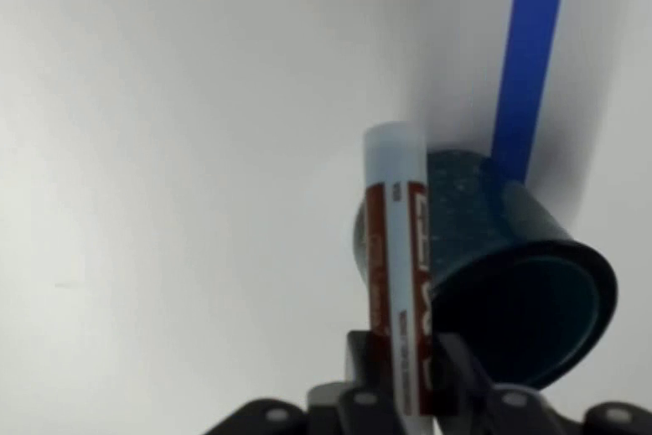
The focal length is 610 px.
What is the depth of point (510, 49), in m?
0.29
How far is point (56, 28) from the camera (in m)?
0.25
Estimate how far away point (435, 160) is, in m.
0.31
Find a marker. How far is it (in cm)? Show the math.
Location: (395, 147)
Edges: (369, 289), (429, 287)
Size in the image = √((429 − 369)² + (289 − 287)²) = 60 px
Real size ≈ 1.6 cm
Distance from the camera = focal length × real size ÷ size in the image = 610 × 1.6 ÷ 60 = 16.3 cm
